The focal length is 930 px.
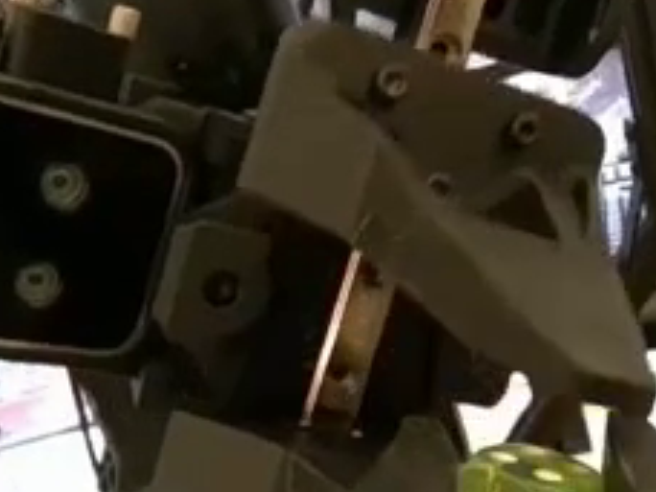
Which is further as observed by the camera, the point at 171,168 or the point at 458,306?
the point at 171,168

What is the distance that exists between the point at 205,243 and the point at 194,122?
0.02 m

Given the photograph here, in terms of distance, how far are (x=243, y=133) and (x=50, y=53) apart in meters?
0.04

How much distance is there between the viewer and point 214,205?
16.8cm

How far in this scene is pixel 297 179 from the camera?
153 millimetres

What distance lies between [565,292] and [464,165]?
2.9cm

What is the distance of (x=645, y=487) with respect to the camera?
0.08m

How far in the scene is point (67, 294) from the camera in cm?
16.5

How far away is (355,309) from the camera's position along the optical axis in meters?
0.16

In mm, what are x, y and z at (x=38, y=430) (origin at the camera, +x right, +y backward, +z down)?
(-984, -3242, 635)

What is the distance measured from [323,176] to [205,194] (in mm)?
29

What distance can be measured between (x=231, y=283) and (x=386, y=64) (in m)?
0.05

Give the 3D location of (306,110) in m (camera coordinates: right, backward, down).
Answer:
(-0.003, -0.154, -0.022)

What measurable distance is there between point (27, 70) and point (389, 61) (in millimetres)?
64

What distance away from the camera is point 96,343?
0.17 metres

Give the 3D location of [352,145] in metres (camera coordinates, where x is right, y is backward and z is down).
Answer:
(0.004, -0.153, -0.016)

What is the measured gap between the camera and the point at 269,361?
0.544 ft

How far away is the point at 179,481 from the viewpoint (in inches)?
6.22

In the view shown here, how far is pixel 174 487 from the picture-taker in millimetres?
158
